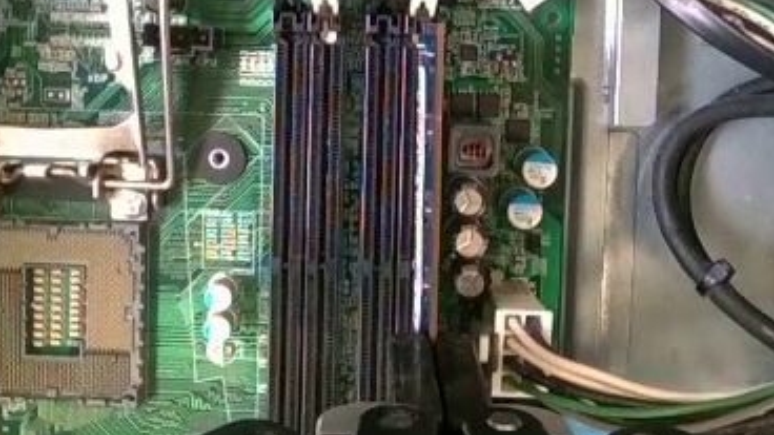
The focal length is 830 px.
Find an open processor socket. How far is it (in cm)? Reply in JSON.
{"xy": [49, 307], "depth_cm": 19.4}
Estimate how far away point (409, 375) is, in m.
0.146
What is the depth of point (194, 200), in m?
0.194
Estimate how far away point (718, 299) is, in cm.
18.6
